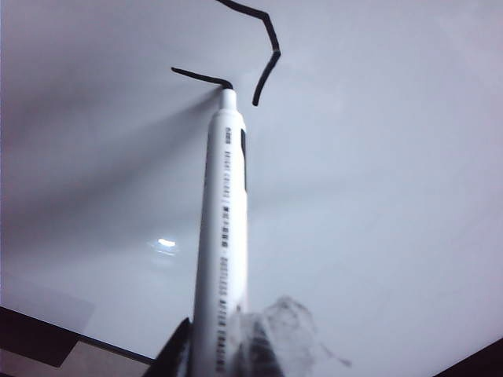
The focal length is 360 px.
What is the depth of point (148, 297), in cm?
30.9
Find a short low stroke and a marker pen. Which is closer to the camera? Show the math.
Short low stroke: at (200, 76), depth ≈ 16.1 cm
Marker pen: at (222, 236), depth ≈ 10.6 cm
Depths: 10.6 < 16.1
Closer: marker pen
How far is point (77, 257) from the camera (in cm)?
28.8
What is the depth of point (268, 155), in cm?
18.4
